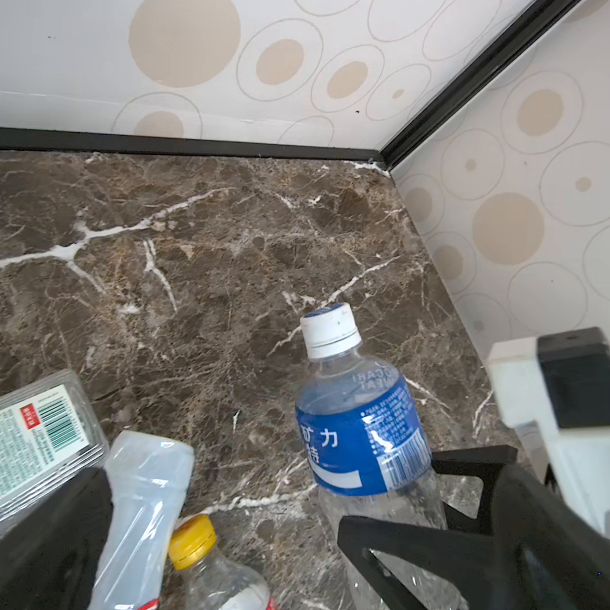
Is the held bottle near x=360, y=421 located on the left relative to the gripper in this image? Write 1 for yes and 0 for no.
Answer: 0
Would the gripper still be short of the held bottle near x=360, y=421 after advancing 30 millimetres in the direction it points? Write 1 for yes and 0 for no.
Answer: 1
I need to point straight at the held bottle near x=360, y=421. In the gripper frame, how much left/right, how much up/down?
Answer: 31 millimetres right, then 61 millimetres down
